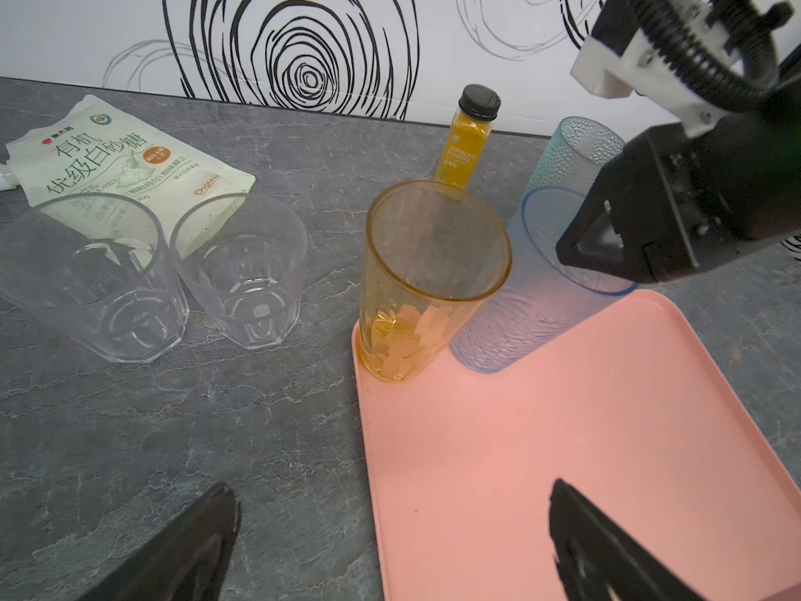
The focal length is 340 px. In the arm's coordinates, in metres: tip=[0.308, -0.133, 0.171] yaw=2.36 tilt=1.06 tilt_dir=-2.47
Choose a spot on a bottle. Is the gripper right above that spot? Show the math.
Bottle: at (478, 109)
Going straight down, the gripper lands at: (338, 525)
Gap right in the picture ≈ 0.107 m
Gap up in the picture ≈ 0.340 m
Picture right, in the arm's axes = (cos(yaw), sin(yaw)) = (cos(2.36), sin(2.36)) = (-0.710, 0.704)
Picture up, in the arm's axes = (-sin(yaw), cos(yaw)) = (-0.704, -0.710)
Move = gap right * picture right + gap up * picture up = 0.107 * (-0.710, 0.704) + 0.340 * (-0.704, -0.710) = (-0.315, -0.166) m
New position = tip + move = (0.308, -0.133) + (-0.315, -0.166) = (-0.007, -0.299) m
Distance to move = sqrt((-0.315)^2 + (-0.166)^2) = 0.356 m
Lined up (within 0.02 m)? 0.356 >= 0.02, so no
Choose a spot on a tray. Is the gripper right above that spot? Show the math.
Tray: at (618, 411)
Going straight down, the gripper lands at: (338, 525)
Gap right in the picture ≈ 0.253 m
Gap up in the picture ≈ 0.085 m
Picture right, in the arm's axes = (cos(yaw), sin(yaw)) = (cos(2.36), sin(2.36)) = (-0.710, 0.704)
Picture up, in the arm's axes = (-sin(yaw), cos(yaw)) = (-0.704, -0.710)
Move = gap right * picture right + gap up * picture up = 0.253 * (-0.710, 0.704) + 0.085 * (-0.704, -0.710) = (-0.239, 0.118) m
New position = tip + move = (0.308, -0.133) + (-0.239, 0.118) = (0.069, -0.015) m
Distance to move = sqrt((-0.239)^2 + 0.118^2) = 0.267 m
Lined up (within 0.02 m)? 0.267 >= 0.02, so no
